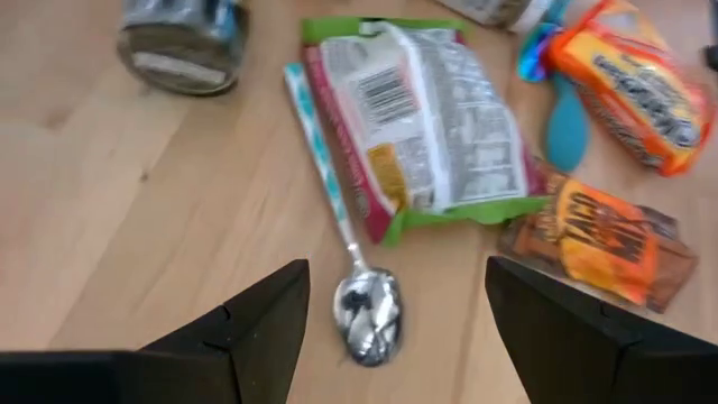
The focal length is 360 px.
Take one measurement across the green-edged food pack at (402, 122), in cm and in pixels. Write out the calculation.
Physical size: about 9.6 cm
Opposite edges: (341, 146), (493, 87)
Apparent size = sqrt((493 - 341)^2 + (146 - 87)^2) = 163 px
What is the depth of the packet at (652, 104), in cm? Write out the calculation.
Physical size: about 13.3 cm
Opposite edges: (579, 20), (696, 155)
Apparent size = sqrt((696 - 579)^2 + (155 - 20)^2) = 179 px
Distance = focal length * physical size / apparent size = 360 * 13.3 / 179 = 26.7 cm
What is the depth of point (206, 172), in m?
0.19
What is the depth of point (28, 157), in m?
0.17
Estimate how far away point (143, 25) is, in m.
0.15
